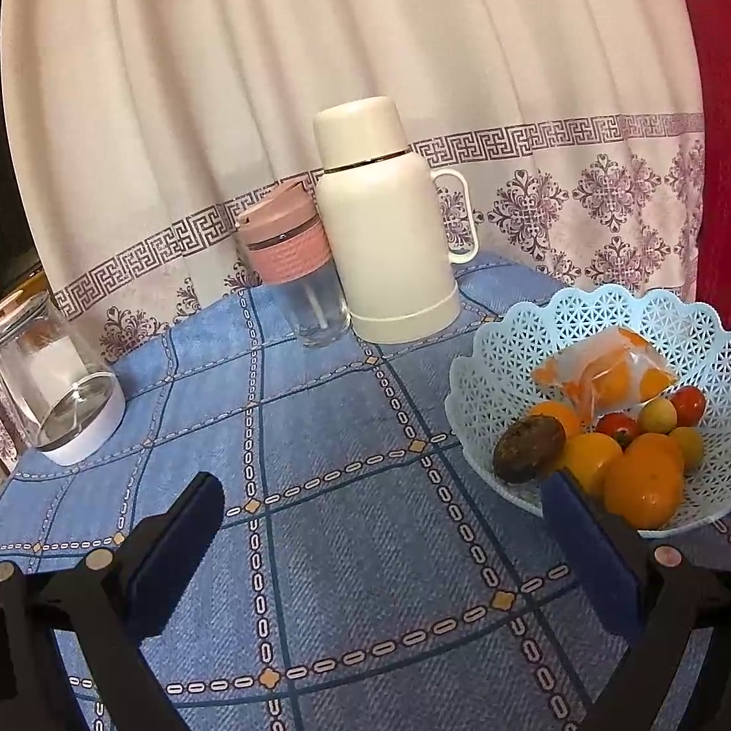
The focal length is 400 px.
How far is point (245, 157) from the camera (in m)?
0.490
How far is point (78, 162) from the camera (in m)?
0.393
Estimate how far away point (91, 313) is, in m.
0.479
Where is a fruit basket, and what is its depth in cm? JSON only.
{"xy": [492, 386], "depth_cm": 26.3}
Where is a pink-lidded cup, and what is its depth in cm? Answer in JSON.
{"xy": [280, 234], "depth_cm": 36.1}
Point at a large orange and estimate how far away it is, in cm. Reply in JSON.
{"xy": [644, 483], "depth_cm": 13.9}
